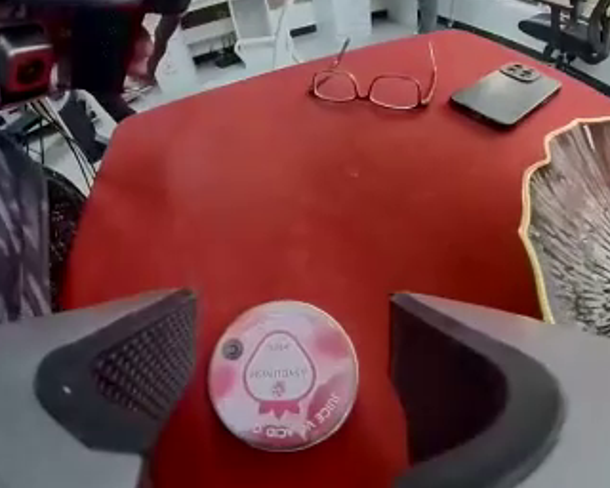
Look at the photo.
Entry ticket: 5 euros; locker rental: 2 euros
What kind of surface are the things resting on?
A red tabletop

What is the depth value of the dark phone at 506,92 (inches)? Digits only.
9.9

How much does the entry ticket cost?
The entry ticket costs 5 euros.

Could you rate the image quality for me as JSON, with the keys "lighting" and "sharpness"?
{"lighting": "bright indoor light", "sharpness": "somewhat soft"}

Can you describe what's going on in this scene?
A gripper with two dark-padded jaws is positioned around a round pink and white tin on a red surface. Farther back are a pair of glasses and a dark phone, with a gold-edged, streaky grey object at the right. The background looks like an indoor workspace with a chair and some equipment.

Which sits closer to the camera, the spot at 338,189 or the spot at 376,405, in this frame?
spot at 376,405

